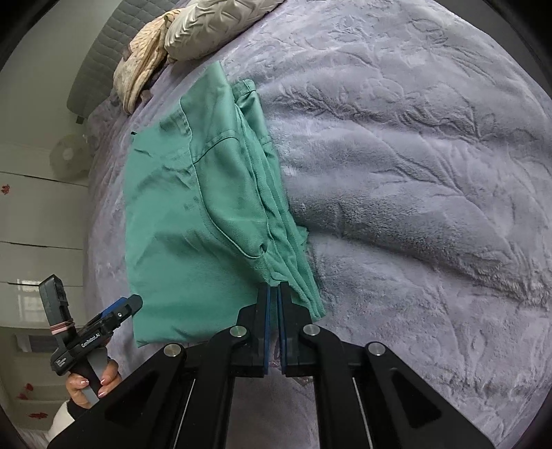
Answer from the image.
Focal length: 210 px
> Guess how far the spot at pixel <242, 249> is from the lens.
Around 140 millimeters.
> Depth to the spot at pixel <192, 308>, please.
Its depth is about 178 millimeters.
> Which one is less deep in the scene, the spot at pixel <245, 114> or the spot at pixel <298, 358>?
It looks like the spot at pixel <298, 358> is nearer.
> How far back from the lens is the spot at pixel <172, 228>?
The spot at pixel <172, 228> sits about 187 millimeters away.
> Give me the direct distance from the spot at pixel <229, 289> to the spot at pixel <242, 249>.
About 37 millimeters, straight-line.
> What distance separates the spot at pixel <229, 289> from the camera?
Close to 156 millimeters.
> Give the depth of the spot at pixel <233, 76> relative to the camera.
Somewhere near 228 millimeters.
